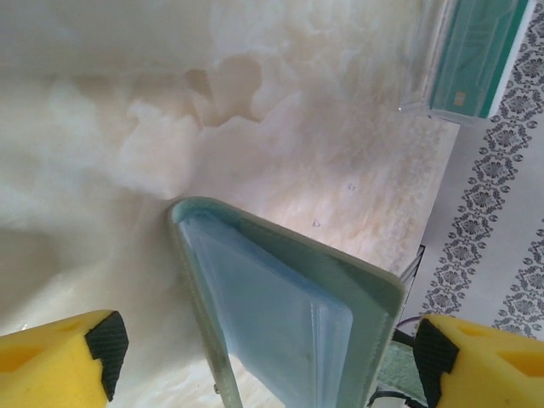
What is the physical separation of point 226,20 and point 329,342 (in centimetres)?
11.4

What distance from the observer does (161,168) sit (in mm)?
116

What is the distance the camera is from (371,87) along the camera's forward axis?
0.23 metres

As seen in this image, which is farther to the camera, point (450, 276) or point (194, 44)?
point (450, 276)

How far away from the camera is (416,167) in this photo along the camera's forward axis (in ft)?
1.38

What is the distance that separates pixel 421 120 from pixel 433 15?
0.11 meters

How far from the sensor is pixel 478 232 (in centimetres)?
65.7

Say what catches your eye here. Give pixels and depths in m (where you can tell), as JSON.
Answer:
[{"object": "clear stand", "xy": [425, 59]}, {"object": "chip", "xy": [472, 59], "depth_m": 0.258}]

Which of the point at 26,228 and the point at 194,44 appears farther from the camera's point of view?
the point at 194,44

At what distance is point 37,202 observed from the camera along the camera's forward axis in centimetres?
8.8

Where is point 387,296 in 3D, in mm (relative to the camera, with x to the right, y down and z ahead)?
(33, 25, 92)

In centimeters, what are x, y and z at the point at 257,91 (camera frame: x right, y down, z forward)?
(-0.4, -4.9, 14.2)

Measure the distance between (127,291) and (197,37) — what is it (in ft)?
0.30

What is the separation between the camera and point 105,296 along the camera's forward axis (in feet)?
0.38

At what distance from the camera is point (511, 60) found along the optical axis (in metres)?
0.25

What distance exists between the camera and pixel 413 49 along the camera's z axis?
0.28 m

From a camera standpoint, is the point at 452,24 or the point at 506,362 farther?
the point at 452,24
